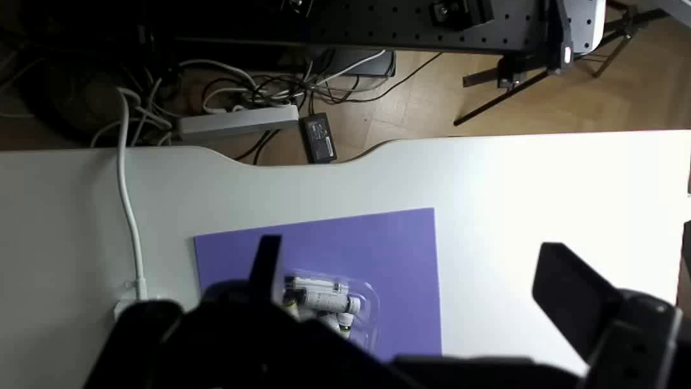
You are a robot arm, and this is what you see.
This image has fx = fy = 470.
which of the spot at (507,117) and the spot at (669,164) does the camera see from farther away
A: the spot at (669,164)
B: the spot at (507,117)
B
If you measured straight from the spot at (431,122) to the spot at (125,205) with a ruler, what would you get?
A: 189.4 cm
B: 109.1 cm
B
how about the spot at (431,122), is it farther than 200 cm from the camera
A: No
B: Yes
A
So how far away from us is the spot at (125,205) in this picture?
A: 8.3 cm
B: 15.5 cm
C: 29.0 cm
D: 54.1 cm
D
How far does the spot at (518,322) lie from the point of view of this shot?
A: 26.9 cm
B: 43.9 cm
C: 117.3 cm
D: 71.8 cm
D
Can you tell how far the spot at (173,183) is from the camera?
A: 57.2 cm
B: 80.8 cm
A
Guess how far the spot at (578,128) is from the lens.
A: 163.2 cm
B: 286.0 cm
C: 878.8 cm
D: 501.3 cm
A
